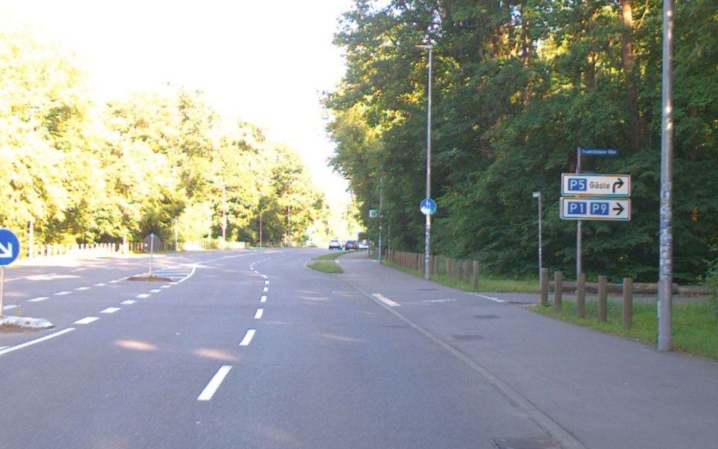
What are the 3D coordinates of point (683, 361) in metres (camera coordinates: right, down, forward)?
(4.22, 1.69, 14.92)

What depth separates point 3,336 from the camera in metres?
17.8

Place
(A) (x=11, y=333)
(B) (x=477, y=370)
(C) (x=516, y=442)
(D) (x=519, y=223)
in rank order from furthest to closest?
(D) (x=519, y=223) > (A) (x=11, y=333) > (B) (x=477, y=370) > (C) (x=516, y=442)

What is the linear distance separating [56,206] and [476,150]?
1214 inches

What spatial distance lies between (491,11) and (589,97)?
28.9 feet

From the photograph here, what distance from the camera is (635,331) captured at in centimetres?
1909

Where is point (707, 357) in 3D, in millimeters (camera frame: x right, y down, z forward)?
(4597, 1670, 15184)

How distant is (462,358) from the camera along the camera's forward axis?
15926 mm

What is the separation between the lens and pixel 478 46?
48526 mm

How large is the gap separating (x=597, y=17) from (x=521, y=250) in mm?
9036

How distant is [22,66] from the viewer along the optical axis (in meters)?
70.7

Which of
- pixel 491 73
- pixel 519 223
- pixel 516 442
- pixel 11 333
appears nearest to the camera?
pixel 516 442

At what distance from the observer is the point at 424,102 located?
59.9 meters

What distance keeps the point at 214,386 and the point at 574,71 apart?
34.4 m

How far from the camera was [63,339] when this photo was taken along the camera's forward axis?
1774cm

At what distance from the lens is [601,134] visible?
4490cm

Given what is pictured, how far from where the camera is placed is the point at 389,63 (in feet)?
182

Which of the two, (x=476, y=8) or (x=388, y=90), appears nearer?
(x=476, y=8)

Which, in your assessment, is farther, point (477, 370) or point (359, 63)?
point (359, 63)

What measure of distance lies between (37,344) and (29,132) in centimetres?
5372

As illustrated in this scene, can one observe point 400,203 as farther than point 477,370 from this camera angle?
Yes

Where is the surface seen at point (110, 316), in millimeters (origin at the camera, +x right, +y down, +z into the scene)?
(-4921, 1734, 22949)

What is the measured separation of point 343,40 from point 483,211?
1292 centimetres
